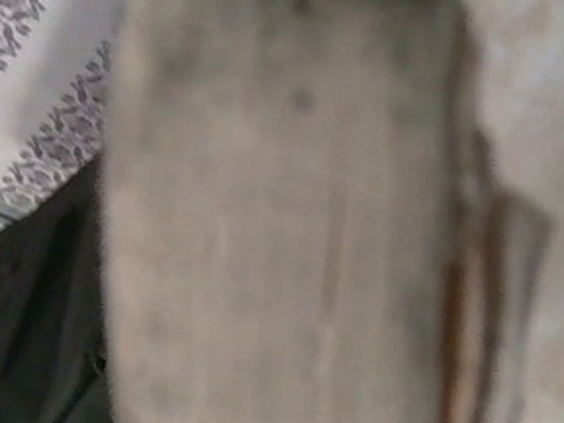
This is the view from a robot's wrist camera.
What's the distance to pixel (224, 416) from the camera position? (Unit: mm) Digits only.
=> 53
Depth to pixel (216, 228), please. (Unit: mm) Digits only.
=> 52
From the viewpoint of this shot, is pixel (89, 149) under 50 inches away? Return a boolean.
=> true
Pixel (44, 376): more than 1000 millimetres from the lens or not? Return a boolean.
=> false
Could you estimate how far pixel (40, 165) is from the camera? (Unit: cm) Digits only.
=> 93.3
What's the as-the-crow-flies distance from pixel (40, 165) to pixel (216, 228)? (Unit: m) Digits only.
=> 0.928
